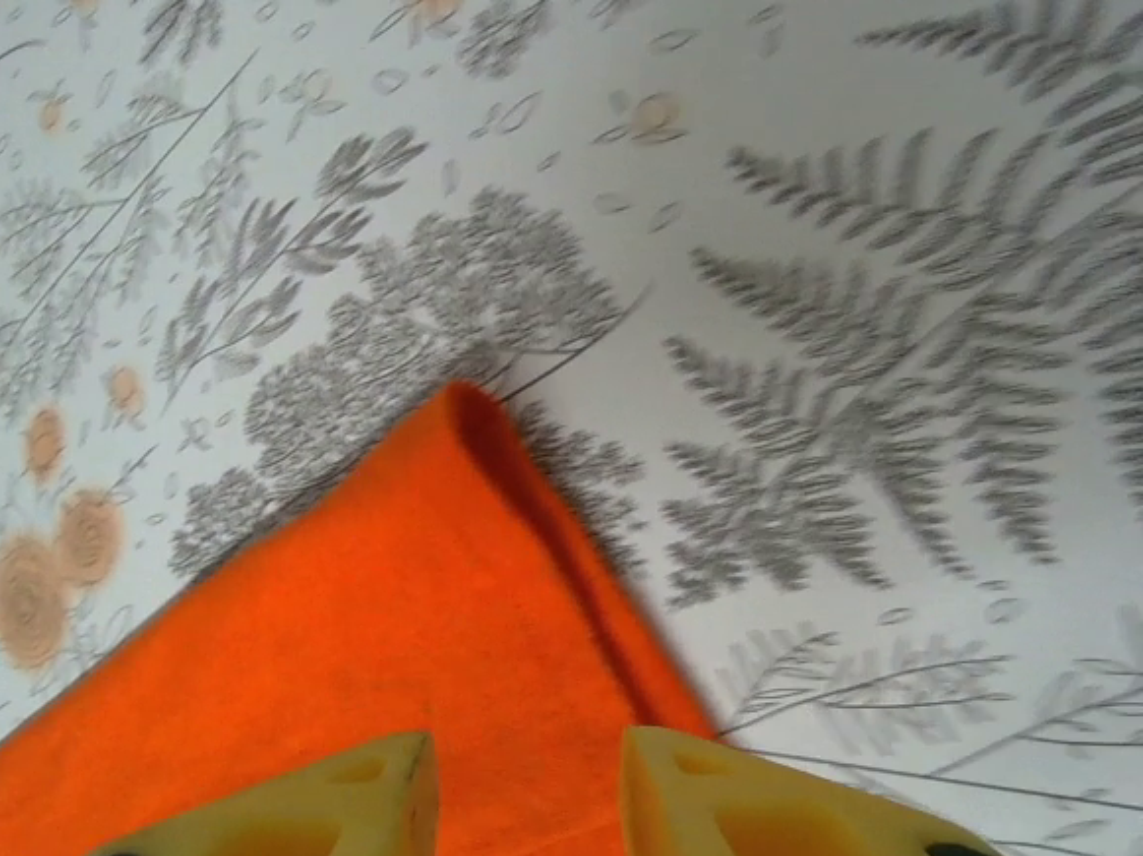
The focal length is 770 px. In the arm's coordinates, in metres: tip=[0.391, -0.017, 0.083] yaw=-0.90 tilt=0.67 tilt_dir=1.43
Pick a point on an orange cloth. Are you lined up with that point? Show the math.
Orange cloth: pixel (441, 599)
Where the gripper would land if it went straight down: (691, 655)
Offset right in the picture ≈ -0.055 m
Offset up in the picture ≈ 0.010 m
Picture right, in the arm's axes = (cos(yaw), sin(yaw)) = (cos(-0.90), sin(-0.90)) = (0.622, -0.783)
Picture up, in the arm's axes = (-sin(yaw), cos(yaw)) = (0.783, 0.622)
Move = offset right · picture right + offset up · picture up = -0.055 · (0.622, -0.783) + 0.010 · (0.783, 0.622) = (-0.026, 0.049) m
Target = tip + move = (0.391, -0.017) + (-0.026, 0.049) = (0.365, 0.032) m
Distance to move = √((-0.026)² + 0.049²) = 0.055 m
Lined up (within 0.02 m)? 0.055 ≥ 0.02, so no
